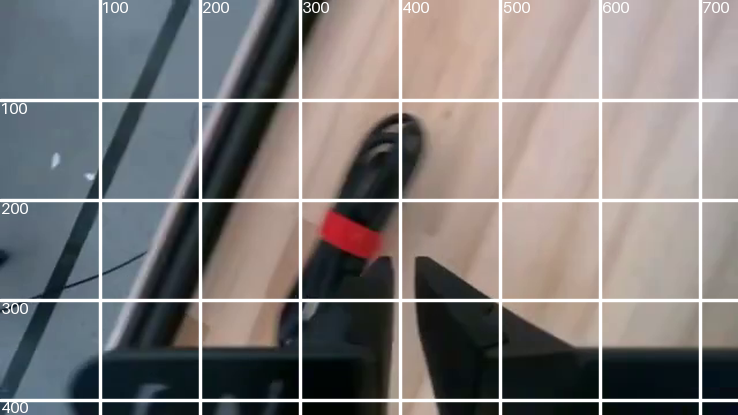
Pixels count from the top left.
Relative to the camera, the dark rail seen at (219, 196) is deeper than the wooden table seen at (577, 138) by 2.5 cm.
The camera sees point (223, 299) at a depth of 19.7 cm.
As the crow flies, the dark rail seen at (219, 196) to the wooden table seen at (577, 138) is 17.4 cm.
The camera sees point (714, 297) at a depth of 14.9 cm.
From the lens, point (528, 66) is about 17.5 cm away.
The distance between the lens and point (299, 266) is 19.0 cm.
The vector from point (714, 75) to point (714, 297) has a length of 9.3 cm.
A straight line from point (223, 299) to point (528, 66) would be 19.2 cm long.
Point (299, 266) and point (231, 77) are 10.2 cm apart.
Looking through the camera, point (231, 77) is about 18.9 cm away.
